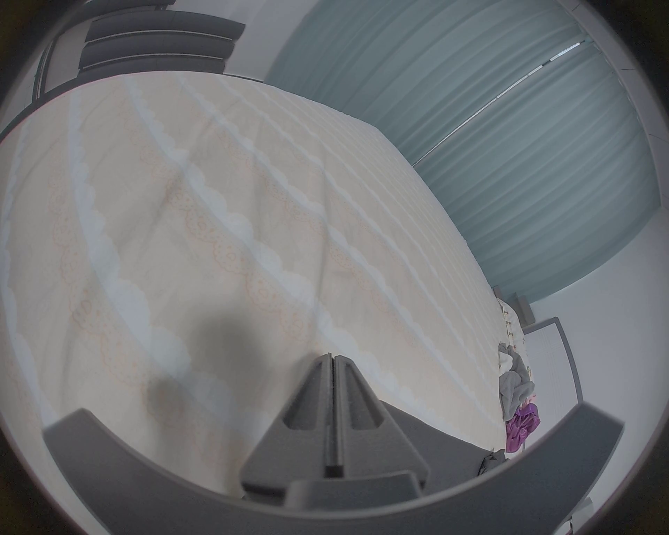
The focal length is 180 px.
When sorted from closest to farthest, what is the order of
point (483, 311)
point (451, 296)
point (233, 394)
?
point (233, 394) → point (451, 296) → point (483, 311)

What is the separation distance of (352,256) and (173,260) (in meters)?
0.14

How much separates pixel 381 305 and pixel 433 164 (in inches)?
55.16

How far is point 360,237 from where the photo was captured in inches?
7.80

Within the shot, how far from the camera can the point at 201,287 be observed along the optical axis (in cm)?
8.2

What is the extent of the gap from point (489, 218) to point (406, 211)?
129.8 cm

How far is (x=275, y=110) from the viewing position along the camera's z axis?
0.24 m

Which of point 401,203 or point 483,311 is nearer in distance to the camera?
point 401,203

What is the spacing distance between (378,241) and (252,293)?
0.16 metres

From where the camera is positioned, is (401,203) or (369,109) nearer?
(401,203)

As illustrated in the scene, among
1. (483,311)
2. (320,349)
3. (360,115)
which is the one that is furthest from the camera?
(360,115)

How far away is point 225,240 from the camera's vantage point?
10.2cm

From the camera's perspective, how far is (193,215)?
9.4 cm

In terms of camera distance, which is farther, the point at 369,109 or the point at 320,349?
the point at 369,109

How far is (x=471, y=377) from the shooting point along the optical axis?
24.4cm

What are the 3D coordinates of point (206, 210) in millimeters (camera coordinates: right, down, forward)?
(-84, -37, 101)

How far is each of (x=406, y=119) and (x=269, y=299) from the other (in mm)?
1527

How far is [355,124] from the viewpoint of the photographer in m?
0.58

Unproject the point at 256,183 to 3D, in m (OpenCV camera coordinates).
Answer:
(-0.066, -0.071, 0.140)

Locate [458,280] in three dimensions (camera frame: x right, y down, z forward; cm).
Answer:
(31.7, 3.5, 40.5)

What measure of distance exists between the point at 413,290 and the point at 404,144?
1364 mm

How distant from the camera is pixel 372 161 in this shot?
40.2 centimetres

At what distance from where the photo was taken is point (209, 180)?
112 mm
